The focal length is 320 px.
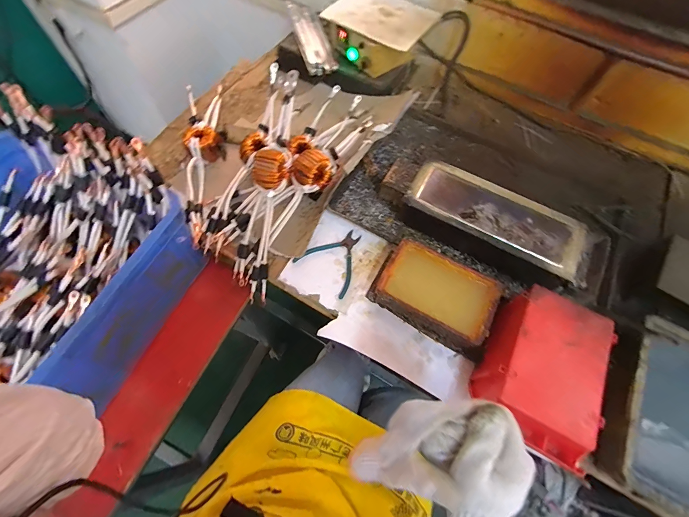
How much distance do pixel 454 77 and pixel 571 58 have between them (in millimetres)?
286

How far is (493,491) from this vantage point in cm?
26.6

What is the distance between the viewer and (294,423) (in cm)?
54.6

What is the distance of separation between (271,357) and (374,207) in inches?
32.95

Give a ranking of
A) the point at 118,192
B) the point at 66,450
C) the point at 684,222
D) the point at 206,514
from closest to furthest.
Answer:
the point at 66,450, the point at 206,514, the point at 118,192, the point at 684,222

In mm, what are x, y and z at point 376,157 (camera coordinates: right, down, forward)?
(80, -255, 805)

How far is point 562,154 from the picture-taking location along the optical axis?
0.871 m

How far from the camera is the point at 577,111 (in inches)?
33.75

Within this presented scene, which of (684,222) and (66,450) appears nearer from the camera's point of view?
(66,450)

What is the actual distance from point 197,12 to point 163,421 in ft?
4.480

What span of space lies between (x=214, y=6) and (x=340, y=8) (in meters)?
0.654

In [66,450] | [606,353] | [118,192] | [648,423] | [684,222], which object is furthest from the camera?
[648,423]

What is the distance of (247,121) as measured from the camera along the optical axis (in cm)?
87.3

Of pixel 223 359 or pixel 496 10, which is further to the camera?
pixel 223 359

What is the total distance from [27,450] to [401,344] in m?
0.502

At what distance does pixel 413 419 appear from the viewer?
322mm

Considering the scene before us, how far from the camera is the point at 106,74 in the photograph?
1313mm

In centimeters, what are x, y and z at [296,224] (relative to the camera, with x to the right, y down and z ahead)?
(-10.8, -7.8, 72.3)

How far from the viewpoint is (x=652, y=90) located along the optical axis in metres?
0.765

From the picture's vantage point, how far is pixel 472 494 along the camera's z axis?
0.888ft

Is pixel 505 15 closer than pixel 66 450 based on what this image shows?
No

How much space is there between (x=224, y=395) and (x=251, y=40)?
1.390 metres

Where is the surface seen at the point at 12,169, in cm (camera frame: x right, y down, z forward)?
(-66.4, -17.8, 64.0)
